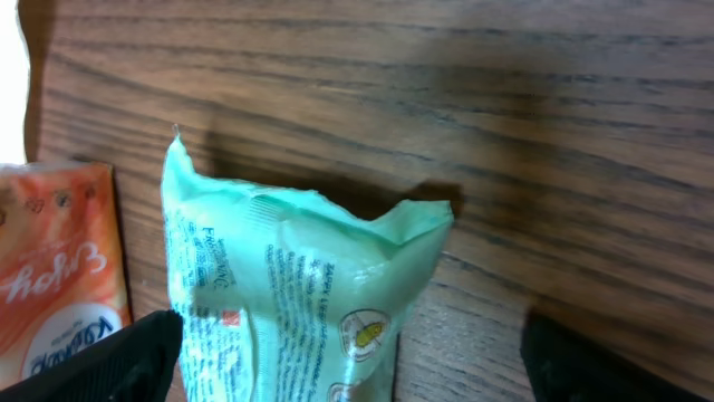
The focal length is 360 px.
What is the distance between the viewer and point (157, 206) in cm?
12.9

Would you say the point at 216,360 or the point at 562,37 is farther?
the point at 216,360

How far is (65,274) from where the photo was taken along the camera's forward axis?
0.395 feet

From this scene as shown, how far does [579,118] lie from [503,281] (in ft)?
0.144

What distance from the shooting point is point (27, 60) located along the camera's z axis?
12.4 cm

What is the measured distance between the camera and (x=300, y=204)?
8.4 cm

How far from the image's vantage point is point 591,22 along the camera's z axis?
75 mm

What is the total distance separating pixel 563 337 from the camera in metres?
0.078

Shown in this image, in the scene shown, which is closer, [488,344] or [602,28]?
[602,28]

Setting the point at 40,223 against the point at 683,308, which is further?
the point at 40,223

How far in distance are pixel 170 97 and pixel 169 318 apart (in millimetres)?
68

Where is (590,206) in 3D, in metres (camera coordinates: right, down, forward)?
(0.055, 0.002, 0.084)

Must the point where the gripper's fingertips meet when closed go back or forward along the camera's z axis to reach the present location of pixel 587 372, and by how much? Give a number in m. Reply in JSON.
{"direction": "back", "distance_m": 0.025}

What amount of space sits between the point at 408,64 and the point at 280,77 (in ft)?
0.118

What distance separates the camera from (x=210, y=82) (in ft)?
0.357

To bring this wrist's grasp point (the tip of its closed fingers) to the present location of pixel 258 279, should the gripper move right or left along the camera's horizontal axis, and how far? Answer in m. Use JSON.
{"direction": "left", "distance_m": 0.023}

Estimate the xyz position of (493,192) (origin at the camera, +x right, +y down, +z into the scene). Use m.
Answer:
(0.035, -0.002, 0.090)

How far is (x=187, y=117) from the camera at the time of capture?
0.115 m

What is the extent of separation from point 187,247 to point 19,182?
59 mm

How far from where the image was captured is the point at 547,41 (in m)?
0.079

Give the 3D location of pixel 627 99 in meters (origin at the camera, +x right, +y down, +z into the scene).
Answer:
(0.059, -0.021, 0.077)

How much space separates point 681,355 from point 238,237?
11.0 cm

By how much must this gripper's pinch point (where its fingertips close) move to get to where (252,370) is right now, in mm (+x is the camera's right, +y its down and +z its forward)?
(-28, 14, 7)

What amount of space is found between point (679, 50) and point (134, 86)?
0.146 metres

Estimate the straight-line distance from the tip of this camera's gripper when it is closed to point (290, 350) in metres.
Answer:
0.017
